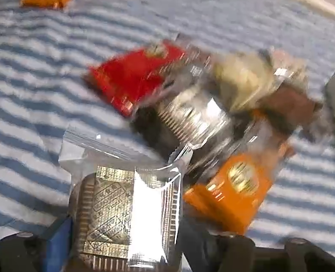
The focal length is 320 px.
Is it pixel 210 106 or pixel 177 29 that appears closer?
pixel 210 106

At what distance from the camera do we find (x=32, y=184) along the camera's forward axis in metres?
0.212

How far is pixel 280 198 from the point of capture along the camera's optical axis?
28.4cm

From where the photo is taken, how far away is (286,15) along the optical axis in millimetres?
481

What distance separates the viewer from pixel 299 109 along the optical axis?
306mm

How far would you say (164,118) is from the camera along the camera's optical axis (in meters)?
0.256

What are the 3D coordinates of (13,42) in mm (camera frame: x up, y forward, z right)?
(98, 287, -155)

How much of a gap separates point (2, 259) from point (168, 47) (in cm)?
26.9

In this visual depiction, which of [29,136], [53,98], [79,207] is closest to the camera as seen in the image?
[79,207]

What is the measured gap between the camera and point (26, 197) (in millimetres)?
204

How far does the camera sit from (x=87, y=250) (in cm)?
12.1

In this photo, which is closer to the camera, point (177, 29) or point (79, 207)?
point (79, 207)

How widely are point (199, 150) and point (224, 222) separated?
0.203 ft

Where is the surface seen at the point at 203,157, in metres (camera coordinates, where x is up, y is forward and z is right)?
(-0.017, 0.258, 0.030)

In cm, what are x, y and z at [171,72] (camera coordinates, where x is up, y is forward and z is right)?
(6.1, 29.9, 0.5)

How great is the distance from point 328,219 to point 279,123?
11.1cm

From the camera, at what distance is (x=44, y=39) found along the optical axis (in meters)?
0.299

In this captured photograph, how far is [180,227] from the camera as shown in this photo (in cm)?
13.5

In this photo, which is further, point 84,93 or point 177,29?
point 177,29

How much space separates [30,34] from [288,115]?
277 millimetres

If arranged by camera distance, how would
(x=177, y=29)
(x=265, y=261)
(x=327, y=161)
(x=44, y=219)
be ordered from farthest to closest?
1. (x=177, y=29)
2. (x=327, y=161)
3. (x=44, y=219)
4. (x=265, y=261)

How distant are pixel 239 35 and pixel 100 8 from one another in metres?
0.185

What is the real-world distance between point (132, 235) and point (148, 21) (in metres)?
0.298
